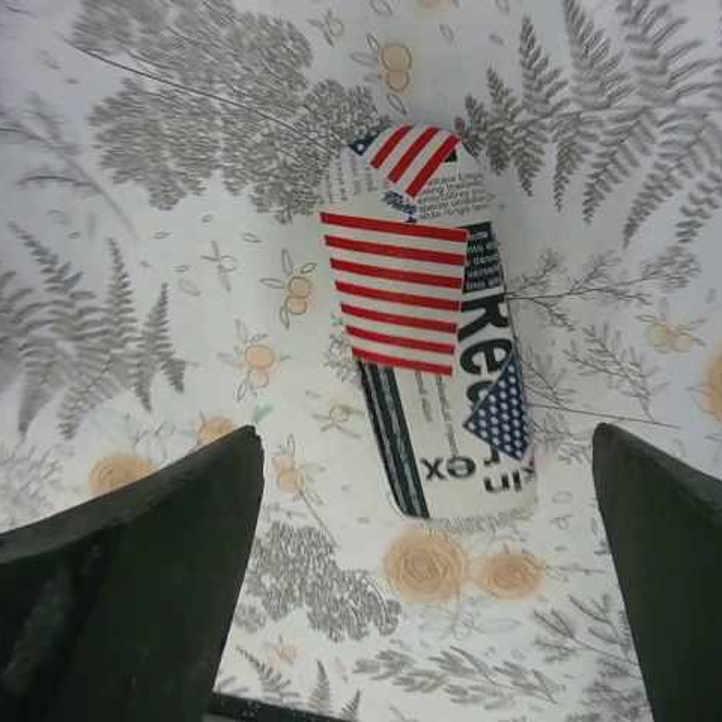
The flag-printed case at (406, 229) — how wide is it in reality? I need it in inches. 2.3
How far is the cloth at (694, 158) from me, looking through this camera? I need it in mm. 222
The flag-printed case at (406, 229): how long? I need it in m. 0.154
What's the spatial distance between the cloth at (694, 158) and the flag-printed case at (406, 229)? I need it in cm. 11.5
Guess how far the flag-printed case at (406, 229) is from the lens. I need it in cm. 19.9
